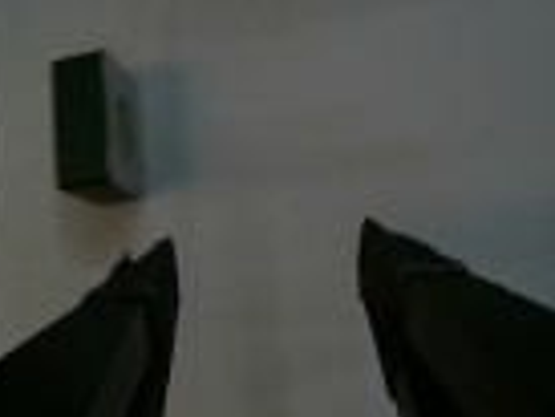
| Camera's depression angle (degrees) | 80 |
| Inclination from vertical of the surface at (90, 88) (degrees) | 89 |
